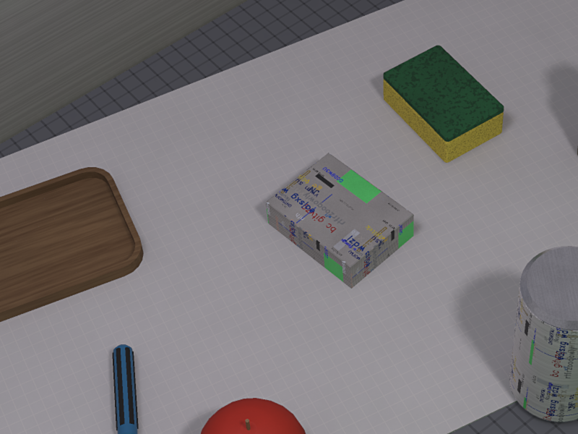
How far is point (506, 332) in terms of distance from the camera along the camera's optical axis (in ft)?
3.34

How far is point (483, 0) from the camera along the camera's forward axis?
4.058 feet

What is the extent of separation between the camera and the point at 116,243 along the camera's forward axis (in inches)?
42.89

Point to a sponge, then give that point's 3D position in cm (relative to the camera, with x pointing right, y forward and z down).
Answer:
(443, 103), at (12.3, 112.0, -9.0)

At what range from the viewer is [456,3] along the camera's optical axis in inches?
48.69

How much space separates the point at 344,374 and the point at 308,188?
0.16 meters

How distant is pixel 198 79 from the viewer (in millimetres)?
1201

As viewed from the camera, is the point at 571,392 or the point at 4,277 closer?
the point at 571,392

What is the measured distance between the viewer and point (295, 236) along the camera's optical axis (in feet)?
3.52

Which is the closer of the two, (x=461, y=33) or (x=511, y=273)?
(x=511, y=273)

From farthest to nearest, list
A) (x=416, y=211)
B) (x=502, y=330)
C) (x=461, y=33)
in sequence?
(x=461, y=33)
(x=416, y=211)
(x=502, y=330)

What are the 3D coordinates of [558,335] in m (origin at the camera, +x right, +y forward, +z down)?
(0.171, 0.885, 0.075)

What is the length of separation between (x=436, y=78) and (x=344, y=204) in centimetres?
14.6

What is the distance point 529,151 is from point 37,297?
40.6 cm

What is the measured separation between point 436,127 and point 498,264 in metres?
0.12

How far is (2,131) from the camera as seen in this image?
4.725 feet

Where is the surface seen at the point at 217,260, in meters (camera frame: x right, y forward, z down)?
(-0.055, 1.076, 0.034)

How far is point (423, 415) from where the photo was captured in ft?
3.22
